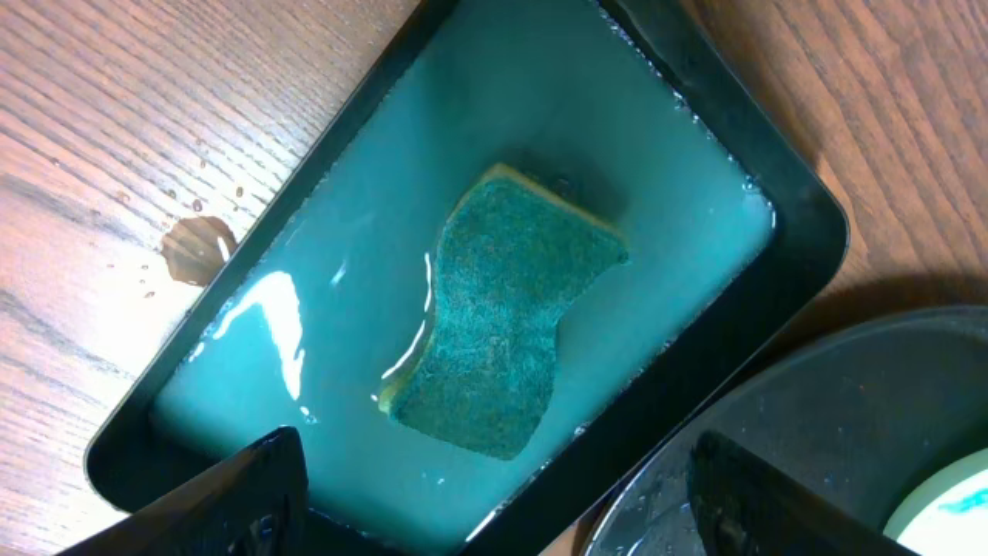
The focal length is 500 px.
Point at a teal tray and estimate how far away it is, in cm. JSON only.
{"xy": [487, 494], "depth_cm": 26.6}
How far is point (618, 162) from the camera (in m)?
0.210
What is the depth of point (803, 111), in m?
0.221
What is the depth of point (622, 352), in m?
0.245
